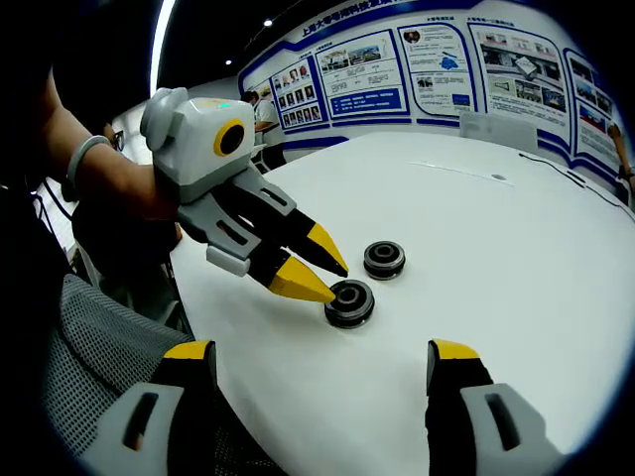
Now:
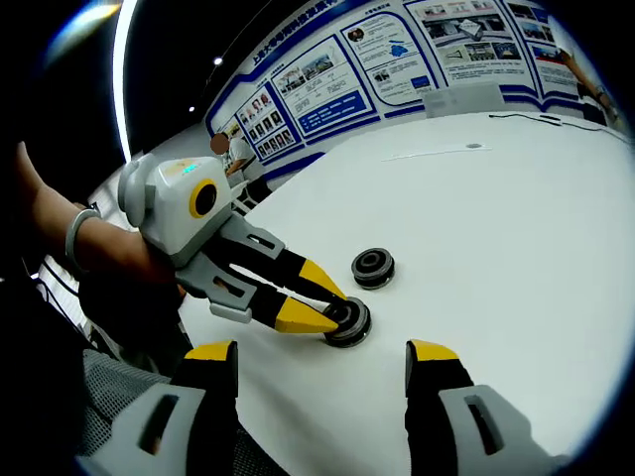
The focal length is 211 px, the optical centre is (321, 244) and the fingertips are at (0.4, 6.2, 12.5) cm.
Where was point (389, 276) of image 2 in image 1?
[398, 271]
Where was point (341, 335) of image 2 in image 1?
[342, 315]
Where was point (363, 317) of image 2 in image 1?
[368, 303]
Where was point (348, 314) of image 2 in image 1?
[355, 297]
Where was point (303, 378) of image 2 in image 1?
[293, 353]
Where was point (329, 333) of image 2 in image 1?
[329, 309]
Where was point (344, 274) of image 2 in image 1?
[354, 257]
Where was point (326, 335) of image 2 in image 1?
[326, 311]
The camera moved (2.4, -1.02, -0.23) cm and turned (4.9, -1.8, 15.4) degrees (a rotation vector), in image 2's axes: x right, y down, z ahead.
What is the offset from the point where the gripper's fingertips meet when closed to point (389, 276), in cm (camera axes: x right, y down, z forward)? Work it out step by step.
Same point in image 1: (398, 271)
Lens distortion: too large to triangulate
Depth by eye: about 19.5 cm
Right of the camera: about 6.6 cm
Down from the camera: about 3.0 cm
Offset = (right, down, depth) - fingertips = (6.6, 3.0, 19.5) - (0.4, 6.2, 12.5) = (6.2, -3.2, 7.0) cm
Between the fingers? no
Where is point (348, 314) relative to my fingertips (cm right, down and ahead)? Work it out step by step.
Same point in image 1: (355, 297)
Lens distortion: small
With the camera's turn undone = (355, 297) rotated by (-4.9, 1.8, -15.4) degrees = (378, 305)
Disparity in x = 378 - 348 = 30 px
Pixels from centre = 378 - 321 = 57 px
Depth = (focal length * move right - pixels from centre * move ahead) / disparity = (211 * 2.4 - 57 * (-0.23)) / 30 = (506.4 - (-13.11)) / 30 = 519.51 / 30 = 17.3 cm
Right of the camera: about 2.4 cm
Down from the camera: about 6.0 cm
Offset = (right, down, depth) - fingertips = (2.4, 6.0, 17.3) - (0.4, 6.2, 12.5) = (2.0, -0.2, 4.8) cm
Between the fingers? no
